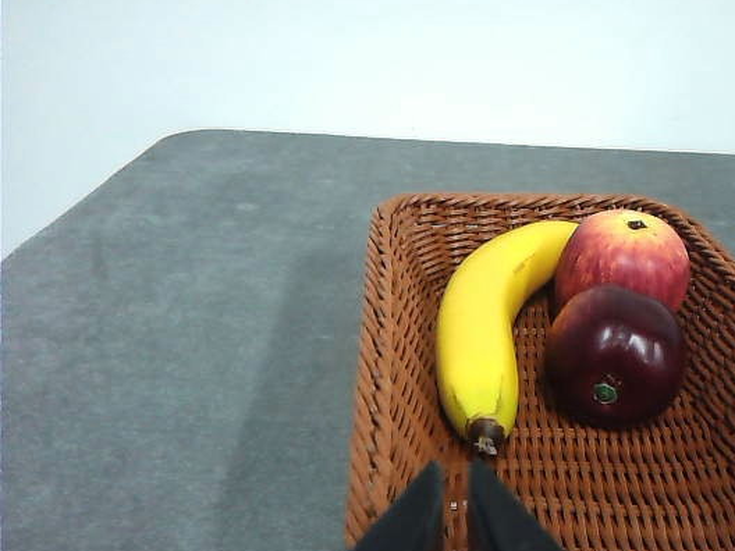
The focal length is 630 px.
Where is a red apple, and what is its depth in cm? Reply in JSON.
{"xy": [625, 253], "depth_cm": 31.8}
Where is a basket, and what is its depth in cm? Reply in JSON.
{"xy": [404, 411], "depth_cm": 24.3}
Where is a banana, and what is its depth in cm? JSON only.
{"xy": [480, 334], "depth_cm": 28.9}
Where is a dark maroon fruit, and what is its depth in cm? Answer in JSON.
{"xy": [614, 355], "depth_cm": 27.2}
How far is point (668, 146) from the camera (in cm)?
72.2
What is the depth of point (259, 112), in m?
0.685
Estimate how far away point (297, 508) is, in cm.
26.2
